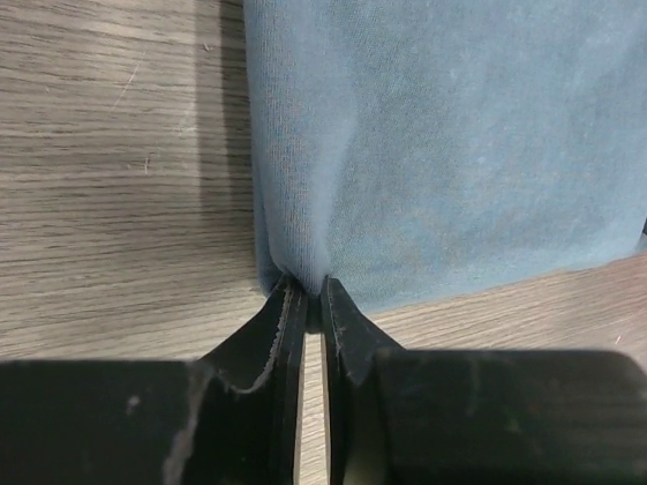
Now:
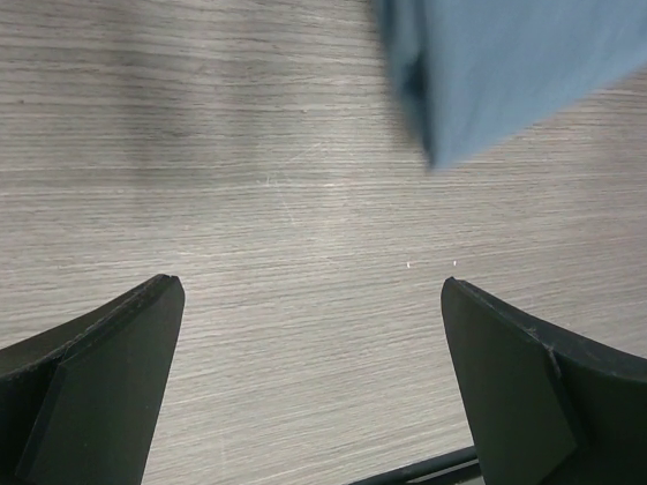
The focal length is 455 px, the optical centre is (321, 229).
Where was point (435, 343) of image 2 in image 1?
hidden
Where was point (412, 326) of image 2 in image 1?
hidden
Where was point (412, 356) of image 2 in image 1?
hidden
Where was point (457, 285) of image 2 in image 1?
on the gripper
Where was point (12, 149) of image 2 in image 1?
out of view
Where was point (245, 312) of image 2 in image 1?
hidden
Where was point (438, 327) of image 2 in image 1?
hidden
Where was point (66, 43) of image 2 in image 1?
out of view
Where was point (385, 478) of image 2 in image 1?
out of view
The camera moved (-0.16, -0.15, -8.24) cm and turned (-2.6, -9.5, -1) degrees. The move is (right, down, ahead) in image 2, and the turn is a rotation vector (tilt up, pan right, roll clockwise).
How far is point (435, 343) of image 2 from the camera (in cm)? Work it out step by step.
Same point in image 1: hidden, so can't triangulate
Depth ≈ 30.1 cm
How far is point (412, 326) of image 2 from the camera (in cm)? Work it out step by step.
Same point in image 1: hidden, so can't triangulate
Depth ≈ 28.5 cm
